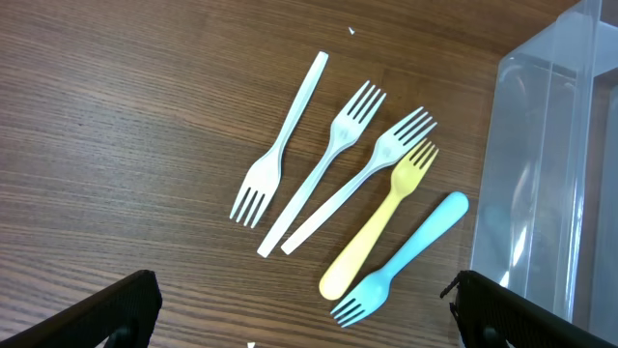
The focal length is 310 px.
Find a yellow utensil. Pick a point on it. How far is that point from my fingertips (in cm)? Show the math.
Where the fingertips would meet: pixel (306, 285), depth ≈ 9.5 cm
Yellow utensil: pixel (412, 165), depth ≈ 27.8 cm
Forward = object depth − fingertip depth = 27.8 − 9.5 = 18.3 cm
Right of the fingertips ≈ 9.3 cm
Down from the fingertips ≈ -4.2 cm
Distance = √(forward² + right² + down²) = √(18.3² + 9.3² + (-4.2)²) = 21.0 cm
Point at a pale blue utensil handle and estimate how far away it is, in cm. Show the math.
Position in the image: (451, 209)
Edge pixels: (386, 274), (464, 196)
Size in the image = √((464 − 386)² + (274 − 196)²) = 110 px
True size ≈ 10.0 cm
Depth = focal length × true size / size in the image = 310 × 10.0 / 110 = 28.2 cm
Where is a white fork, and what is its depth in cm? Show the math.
Position in the image: (351, 122)
Edge pixels: (261, 255), (374, 86)
Size in the image = √((374 − 261)² + (255 − 86)²) = 203 px
True size ≈ 17.9 cm
Depth = focal length × true size / size in the image = 310 × 17.9 / 203 = 27.3 cm
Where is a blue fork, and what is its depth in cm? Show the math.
Position in the image: (368, 296)
Edge pixels: (339, 324), (467, 199)
Size in the image = √((467 − 339)² + (324 − 199)²) = 179 px
True size ≈ 15.5 cm
Depth = focal length × true size / size in the image = 310 × 15.5 / 179 = 26.8 cm
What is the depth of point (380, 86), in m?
0.289
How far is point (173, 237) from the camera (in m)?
0.240
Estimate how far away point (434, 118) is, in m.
0.294
